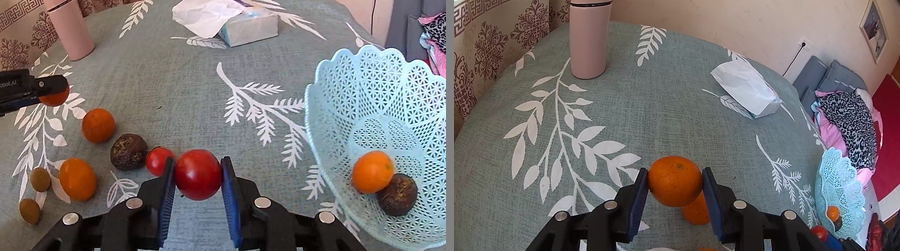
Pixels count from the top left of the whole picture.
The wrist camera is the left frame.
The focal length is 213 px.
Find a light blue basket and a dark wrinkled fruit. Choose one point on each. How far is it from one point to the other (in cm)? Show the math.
Light blue basket: at (370, 91), depth: about 18.5 cm
Dark wrinkled fruit: at (129, 152), depth: about 18.9 cm
Offset in the image plane: about 27.3 cm
Depth offset = 18.9 - 18.5 = 0.4 cm
Straight-line distance = sqrt(offset in the image plane^2 + depth offset^2) = sqrt(27.3^2 + 0.4^2) = 27.3 cm
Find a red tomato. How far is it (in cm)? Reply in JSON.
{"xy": [198, 174], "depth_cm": 10.4}
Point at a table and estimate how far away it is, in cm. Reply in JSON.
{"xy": [184, 87], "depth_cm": 27.2}
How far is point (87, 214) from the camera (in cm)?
16.7
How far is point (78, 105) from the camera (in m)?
0.284
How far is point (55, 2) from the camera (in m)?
0.303
